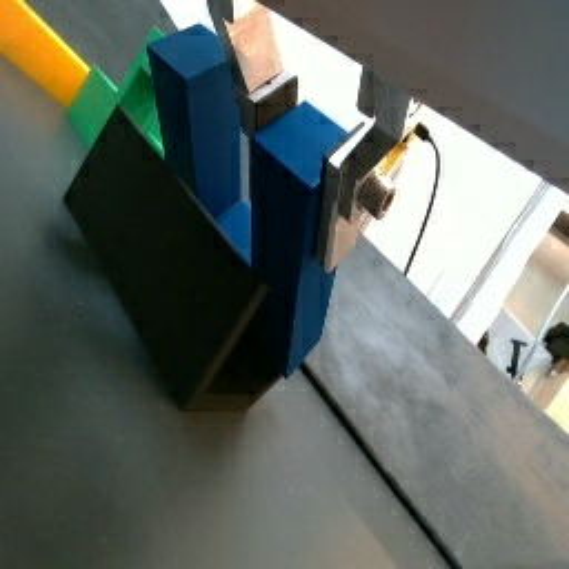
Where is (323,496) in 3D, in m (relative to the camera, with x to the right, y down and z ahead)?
(0.024, 0.083, 0.184)

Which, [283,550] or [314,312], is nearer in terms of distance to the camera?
[283,550]

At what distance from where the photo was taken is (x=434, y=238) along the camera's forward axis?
0.54m

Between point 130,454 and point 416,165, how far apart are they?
57.6 centimetres

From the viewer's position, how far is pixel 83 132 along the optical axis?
0.31 meters

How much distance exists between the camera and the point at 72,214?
18.1 centimetres

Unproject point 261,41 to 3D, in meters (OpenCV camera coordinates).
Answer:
(-0.006, -0.064, 0.121)

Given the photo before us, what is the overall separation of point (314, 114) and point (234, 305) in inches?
2.49

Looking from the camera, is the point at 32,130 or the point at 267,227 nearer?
the point at 267,227

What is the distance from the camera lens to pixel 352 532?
7.11 inches

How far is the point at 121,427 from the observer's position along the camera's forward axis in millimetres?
103

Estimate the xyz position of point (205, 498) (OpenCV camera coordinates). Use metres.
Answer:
(-0.023, 0.051, 0.110)

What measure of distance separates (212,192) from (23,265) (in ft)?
0.29

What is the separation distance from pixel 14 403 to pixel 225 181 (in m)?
0.13

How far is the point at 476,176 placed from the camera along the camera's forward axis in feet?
1.77

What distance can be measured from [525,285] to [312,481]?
16.206ft

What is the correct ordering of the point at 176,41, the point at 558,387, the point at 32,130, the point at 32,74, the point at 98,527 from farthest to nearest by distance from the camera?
the point at 558,387 → the point at 32,74 → the point at 32,130 → the point at 176,41 → the point at 98,527

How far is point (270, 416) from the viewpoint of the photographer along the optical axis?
0.20 metres

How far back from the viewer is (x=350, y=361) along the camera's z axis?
1.217 ft

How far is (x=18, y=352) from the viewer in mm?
93

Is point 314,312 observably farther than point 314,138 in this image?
Yes

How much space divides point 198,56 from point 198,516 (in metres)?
0.14

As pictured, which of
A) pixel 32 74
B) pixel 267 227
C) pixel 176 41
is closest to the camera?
pixel 267 227
